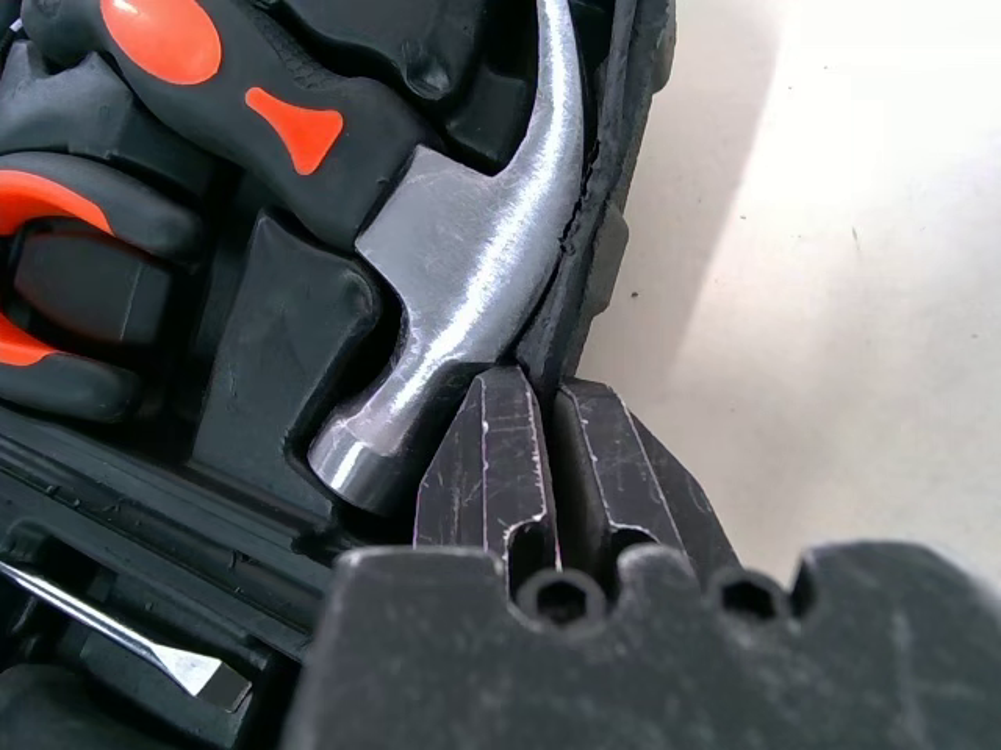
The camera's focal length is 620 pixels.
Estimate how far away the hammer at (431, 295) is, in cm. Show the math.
Real span ≈ 7.3 cm
Edges: (316, 472), (580, 69)
Span in the image = sqrt((580 - 316)^2 + (472 - 69)^2) = 482 px
Depth = focal length * real span / span in the image = 620 * 7.3 / 482 = 9.4 cm
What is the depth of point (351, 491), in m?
0.094
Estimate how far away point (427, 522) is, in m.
0.060
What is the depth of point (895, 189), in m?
0.123
